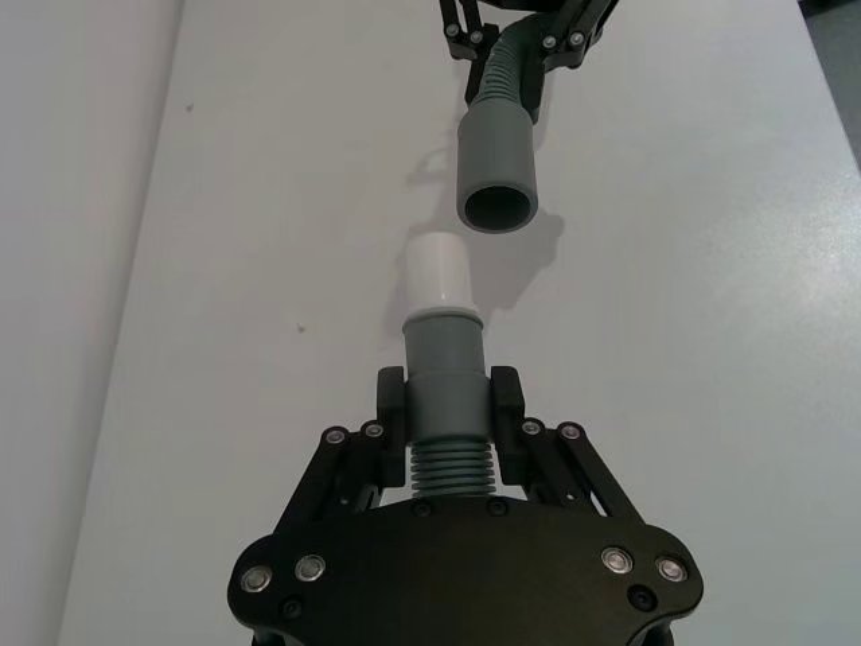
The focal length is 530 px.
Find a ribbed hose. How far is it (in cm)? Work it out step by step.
Pixel: (450, 467)
Endpoints: (412, 468), (491, 466)
Span in the image = sqrt((491 - 412)^2 + (468 - 466)^2) = 79 px
True span: about 2.3 cm
Distance = focal length * true span / span in the image = 530 * 2.3 / 79 = 15.4 cm
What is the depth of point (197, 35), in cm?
51.4
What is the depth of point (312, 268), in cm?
37.6
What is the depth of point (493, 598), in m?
0.096
